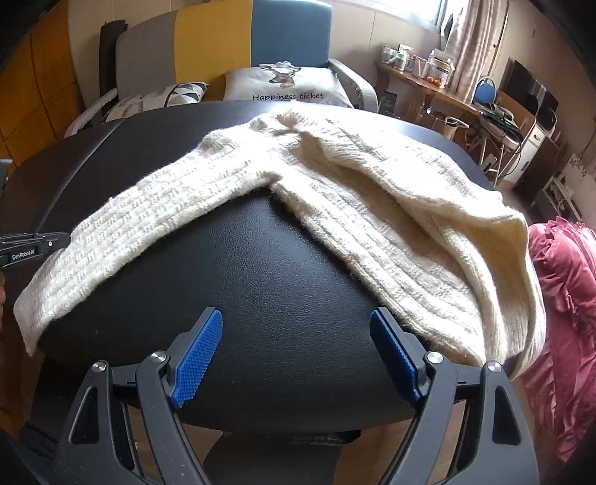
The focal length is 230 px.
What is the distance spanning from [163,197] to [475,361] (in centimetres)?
34.3

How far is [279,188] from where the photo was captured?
24.6cm

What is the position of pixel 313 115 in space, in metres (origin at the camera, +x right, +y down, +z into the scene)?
(0.030, -0.199, 0.299)

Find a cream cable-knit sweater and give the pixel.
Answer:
(391, 193)

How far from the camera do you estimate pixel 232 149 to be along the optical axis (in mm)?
275

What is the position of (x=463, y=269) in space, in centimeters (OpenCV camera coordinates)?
(15.6, 1.8, 16.7)

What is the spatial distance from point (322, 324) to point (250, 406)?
86mm

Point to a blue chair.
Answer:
(484, 89)

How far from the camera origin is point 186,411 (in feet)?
0.415

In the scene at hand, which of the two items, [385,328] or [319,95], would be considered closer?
[385,328]

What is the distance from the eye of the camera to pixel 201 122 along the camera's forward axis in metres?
0.352

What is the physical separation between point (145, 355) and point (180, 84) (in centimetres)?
108.6

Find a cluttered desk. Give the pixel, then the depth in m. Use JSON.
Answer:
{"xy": [440, 93], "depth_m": 0.727}

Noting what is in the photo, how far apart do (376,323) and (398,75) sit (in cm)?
128.9

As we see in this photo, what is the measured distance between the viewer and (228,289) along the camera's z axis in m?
0.185

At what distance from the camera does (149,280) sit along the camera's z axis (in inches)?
7.18

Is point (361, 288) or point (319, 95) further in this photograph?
point (319, 95)

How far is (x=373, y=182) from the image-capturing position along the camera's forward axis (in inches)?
9.76

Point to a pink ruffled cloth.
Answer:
[566,299]

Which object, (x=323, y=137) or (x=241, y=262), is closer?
(x=241, y=262)

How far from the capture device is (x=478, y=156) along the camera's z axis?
1142 millimetres
